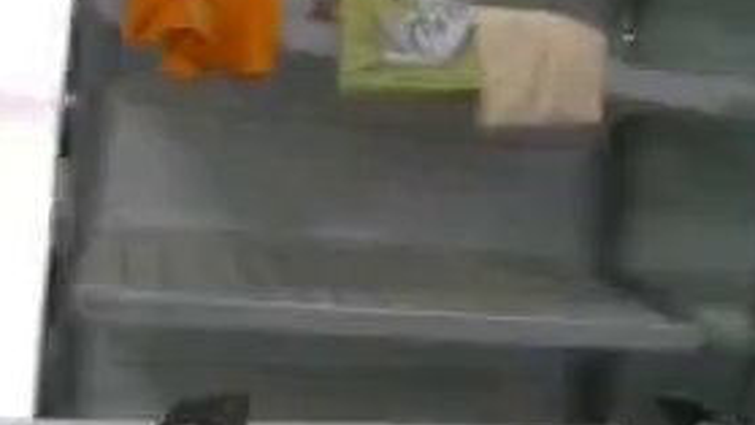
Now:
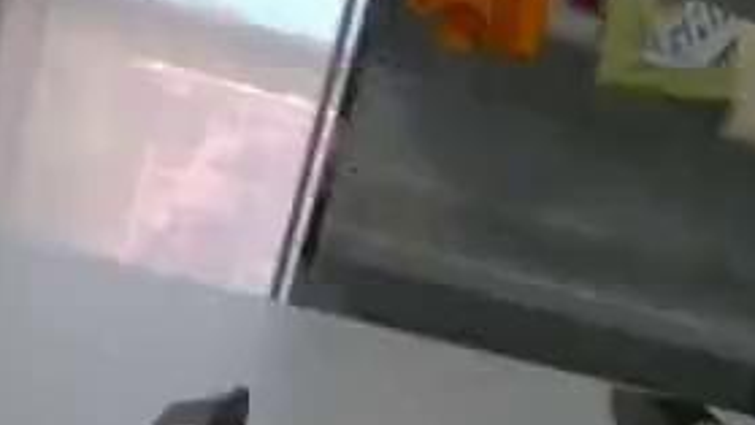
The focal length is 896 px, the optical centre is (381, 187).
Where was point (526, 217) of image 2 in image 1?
[311, 237]
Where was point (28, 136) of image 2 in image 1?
out of view
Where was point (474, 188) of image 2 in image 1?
[251, 216]
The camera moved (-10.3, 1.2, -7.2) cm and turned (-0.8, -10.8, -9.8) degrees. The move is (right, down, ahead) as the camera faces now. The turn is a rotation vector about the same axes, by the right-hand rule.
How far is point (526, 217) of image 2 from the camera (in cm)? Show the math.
In image 1: (311, 237)
Lens distortion: small
Corrected for the turn = (311, 237) rotated by (0.8, 10.8, 9.8) degrees = (473, 226)
Shift in x = 473 - 526 = -53 px
Pixels from centre = 473 - 381 = 92 px
Depth = (focal length * move right - pixels from centre * move ahead) / shift = (896 * (-10.3) - 92 * (-7.2)) / (-53) = (-9228.8 - (-662.4)) / (-53) = -8566.4 / (-53) = 161.6 cm
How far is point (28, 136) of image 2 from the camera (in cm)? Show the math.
In image 1: out of view, so can't triangulate
Estimated depth: about 174.2 cm
